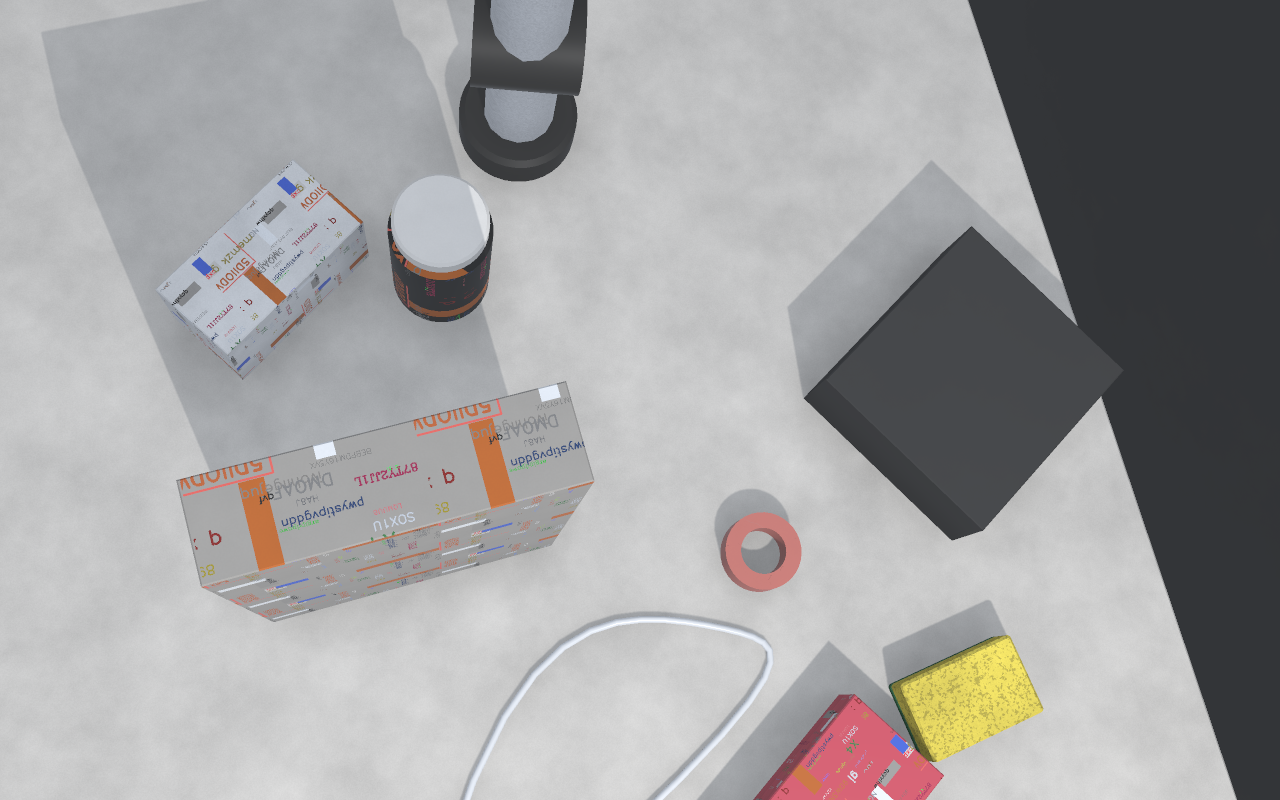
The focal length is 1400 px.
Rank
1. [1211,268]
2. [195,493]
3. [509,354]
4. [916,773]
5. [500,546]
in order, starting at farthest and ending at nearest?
1. [1211,268]
2. [509,354]
3. [916,773]
4. [500,546]
5. [195,493]

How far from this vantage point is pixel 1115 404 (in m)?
1.280

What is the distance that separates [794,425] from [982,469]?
0.137 meters

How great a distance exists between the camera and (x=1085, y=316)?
1295mm

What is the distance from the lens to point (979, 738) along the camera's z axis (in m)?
0.950

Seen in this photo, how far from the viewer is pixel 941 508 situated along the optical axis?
0.975 metres

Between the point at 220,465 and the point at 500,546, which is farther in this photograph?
the point at 220,465

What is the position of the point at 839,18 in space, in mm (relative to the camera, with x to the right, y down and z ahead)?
(155, -296, 1085)

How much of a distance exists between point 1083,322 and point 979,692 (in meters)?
0.475

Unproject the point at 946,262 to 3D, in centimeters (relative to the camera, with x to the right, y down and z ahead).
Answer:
(21.6, -9.7, 98.5)

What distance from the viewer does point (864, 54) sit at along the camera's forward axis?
42.56 inches

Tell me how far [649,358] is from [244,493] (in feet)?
1.317

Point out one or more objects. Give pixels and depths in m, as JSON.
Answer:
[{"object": "box", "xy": [388, 504], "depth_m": 0.671}]

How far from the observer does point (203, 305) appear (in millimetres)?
896

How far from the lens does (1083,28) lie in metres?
1.186

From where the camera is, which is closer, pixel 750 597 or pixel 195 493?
pixel 195 493

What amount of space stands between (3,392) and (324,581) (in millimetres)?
317

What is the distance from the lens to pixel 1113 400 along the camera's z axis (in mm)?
1282
